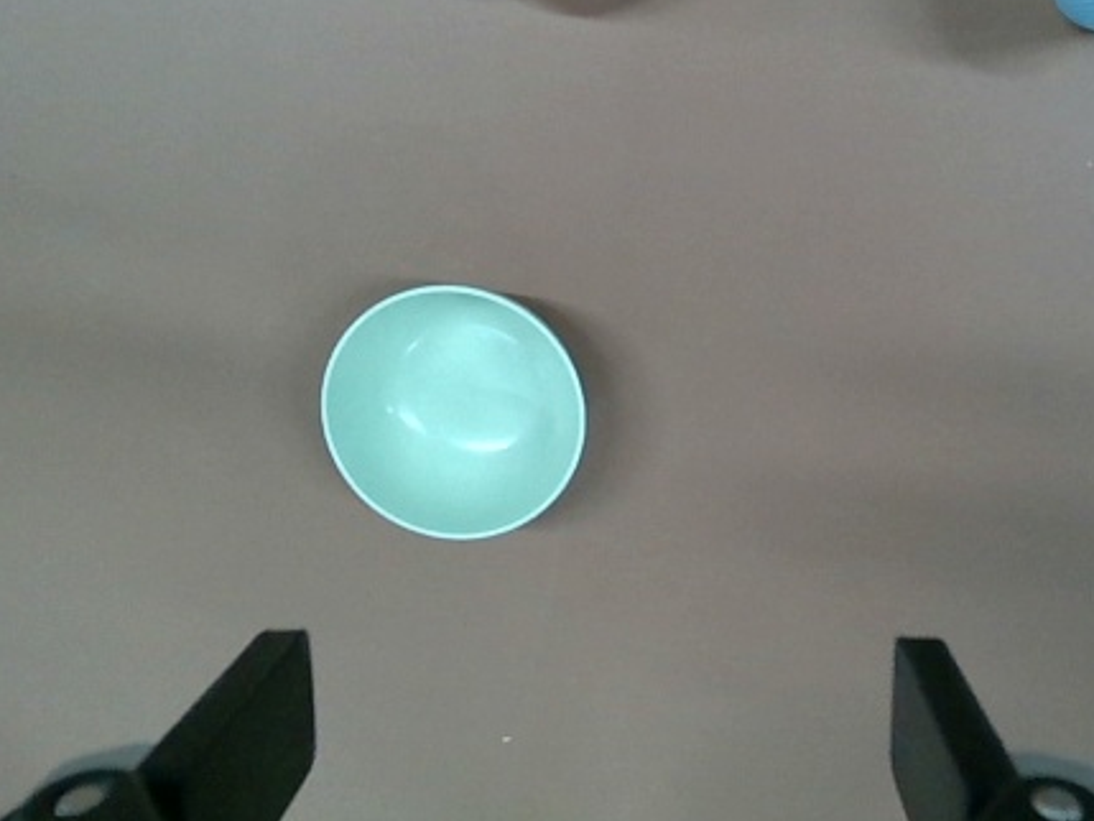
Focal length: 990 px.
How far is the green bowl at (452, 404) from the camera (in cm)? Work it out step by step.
Real size ~ 13.5 cm
Edges: (322, 413), (585, 413)
Size in the image = 585 - 322 = 263 px
Depth = focal length * real size / size in the image = 990 * 13.5 / 263 = 50.8 cm
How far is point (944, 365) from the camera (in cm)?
54.2
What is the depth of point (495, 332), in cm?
54.0
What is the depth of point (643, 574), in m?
0.574
